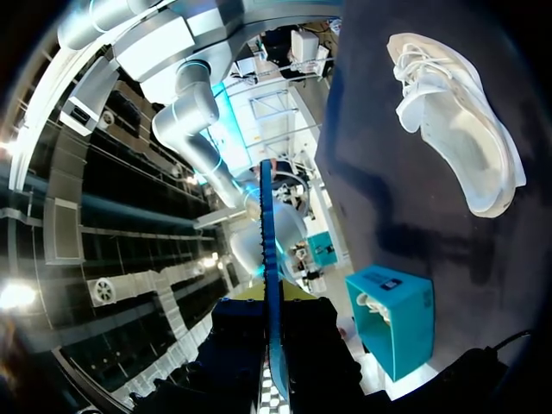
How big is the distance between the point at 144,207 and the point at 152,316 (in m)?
2.812

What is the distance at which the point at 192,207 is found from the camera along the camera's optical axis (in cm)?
627.7

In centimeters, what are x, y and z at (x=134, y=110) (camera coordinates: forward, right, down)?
(336.1, -390.7, -279.5)

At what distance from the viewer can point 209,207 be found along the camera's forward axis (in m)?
7.025

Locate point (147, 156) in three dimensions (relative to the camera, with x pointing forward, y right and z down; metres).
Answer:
(4.114, -3.633, -1.558)

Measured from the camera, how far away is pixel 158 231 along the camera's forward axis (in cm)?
434.7

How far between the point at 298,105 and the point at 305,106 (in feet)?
0.393

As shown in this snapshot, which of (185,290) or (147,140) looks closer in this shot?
(147,140)

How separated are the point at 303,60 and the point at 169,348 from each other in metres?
6.308

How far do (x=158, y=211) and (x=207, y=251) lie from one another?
267.2 centimetres

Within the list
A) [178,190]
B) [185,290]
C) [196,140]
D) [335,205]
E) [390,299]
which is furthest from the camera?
[178,190]

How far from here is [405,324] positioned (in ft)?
0.916

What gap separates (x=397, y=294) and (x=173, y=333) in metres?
5.327

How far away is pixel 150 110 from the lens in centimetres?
406.2

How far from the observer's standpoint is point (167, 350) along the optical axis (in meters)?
2.971

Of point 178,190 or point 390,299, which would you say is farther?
point 178,190

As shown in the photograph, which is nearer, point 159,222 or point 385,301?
point 385,301

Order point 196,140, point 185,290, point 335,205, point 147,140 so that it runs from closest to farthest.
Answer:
point 196,140 → point 335,205 → point 147,140 → point 185,290

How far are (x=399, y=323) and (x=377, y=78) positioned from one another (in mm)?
548

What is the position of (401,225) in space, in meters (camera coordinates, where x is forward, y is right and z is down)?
(0.402, 0.340, 0.038)

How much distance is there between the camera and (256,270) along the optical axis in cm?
41.2

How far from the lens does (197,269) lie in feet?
18.317

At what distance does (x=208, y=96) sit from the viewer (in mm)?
382
